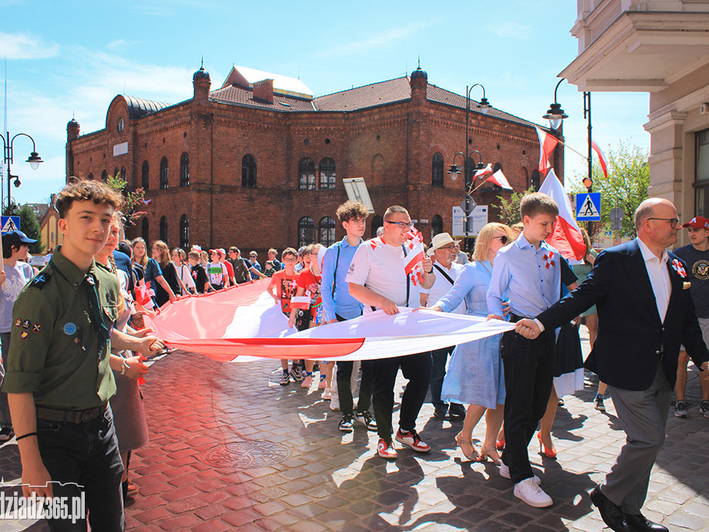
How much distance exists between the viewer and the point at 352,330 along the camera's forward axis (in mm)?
5082

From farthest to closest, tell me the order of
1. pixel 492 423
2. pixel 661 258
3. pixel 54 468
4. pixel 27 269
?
pixel 27 269 → pixel 492 423 → pixel 661 258 → pixel 54 468

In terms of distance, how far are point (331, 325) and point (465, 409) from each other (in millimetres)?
2796

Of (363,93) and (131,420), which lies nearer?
(131,420)

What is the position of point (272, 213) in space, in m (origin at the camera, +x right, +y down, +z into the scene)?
(-6.09, -3.89, 41.92)

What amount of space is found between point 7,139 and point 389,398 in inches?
932

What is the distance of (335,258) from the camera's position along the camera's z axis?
6.64 metres

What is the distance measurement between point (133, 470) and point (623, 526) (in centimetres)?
417

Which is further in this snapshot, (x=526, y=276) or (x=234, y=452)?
(x=234, y=452)

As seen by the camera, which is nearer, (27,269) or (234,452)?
(234,452)

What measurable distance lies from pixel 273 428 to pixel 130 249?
339 cm

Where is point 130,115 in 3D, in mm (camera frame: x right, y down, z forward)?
(-17958, -12037, 45169)

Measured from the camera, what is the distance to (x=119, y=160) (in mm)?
46712

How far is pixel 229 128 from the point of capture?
4038 centimetres

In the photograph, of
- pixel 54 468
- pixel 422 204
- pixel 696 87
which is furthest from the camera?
pixel 422 204

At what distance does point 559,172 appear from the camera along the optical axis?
47.7 meters

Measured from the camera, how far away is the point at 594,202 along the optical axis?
53.7 ft

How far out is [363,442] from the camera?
5996mm

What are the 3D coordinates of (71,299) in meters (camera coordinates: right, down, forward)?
(-1.37, 0.16, 2.74)

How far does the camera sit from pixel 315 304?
9.16 meters

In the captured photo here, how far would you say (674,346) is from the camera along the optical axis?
3.90 m

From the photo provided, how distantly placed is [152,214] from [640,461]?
44.0m

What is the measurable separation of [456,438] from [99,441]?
12.0 ft
